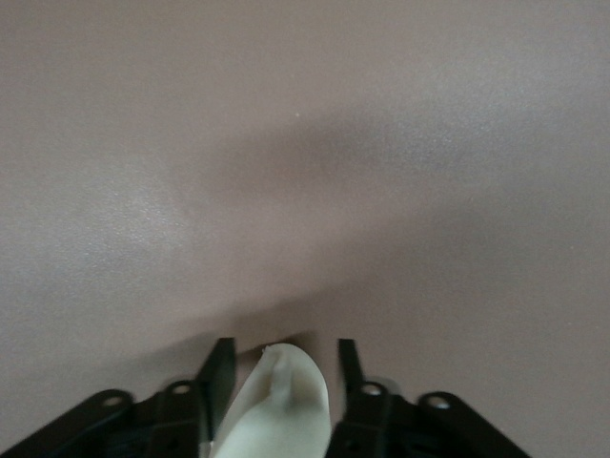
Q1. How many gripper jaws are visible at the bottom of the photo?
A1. There are two gripper jaws visible.

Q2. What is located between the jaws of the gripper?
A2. A pale object with a rounded end is located between the jaws of the gripper.

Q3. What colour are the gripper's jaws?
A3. Black

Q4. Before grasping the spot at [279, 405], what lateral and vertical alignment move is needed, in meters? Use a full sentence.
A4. The end effector points straight at the spot at [279, 405] after shifting 0.001 m left and 0.005 m down.

